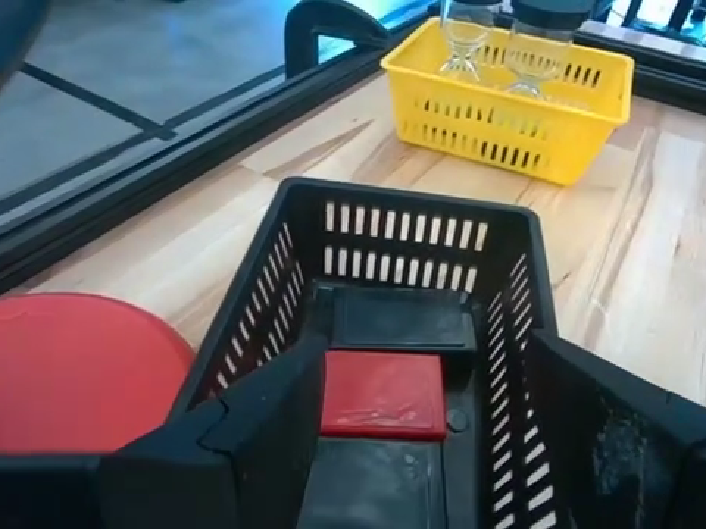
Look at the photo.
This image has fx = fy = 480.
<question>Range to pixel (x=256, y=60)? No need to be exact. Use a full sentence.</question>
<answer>The range from the camera to pixel (x=256, y=60) is 253 cm.</answer>
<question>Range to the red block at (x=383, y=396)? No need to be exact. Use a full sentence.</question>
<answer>The range from the camera to the red block at (x=383, y=396) is 18 cm.</answer>
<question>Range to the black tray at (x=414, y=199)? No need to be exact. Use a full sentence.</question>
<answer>The range from the camera to the black tray at (x=414, y=199) is 21 cm.</answer>
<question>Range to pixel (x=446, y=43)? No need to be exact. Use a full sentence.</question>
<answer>The range from the camera to pixel (x=446, y=43) is 33 cm.</answer>
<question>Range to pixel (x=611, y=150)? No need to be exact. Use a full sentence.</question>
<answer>The range from the camera to pixel (x=611, y=150) is 34 cm.</answer>
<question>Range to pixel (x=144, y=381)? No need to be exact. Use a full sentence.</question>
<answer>The range from the camera to pixel (x=144, y=381) is 17 cm.</answer>
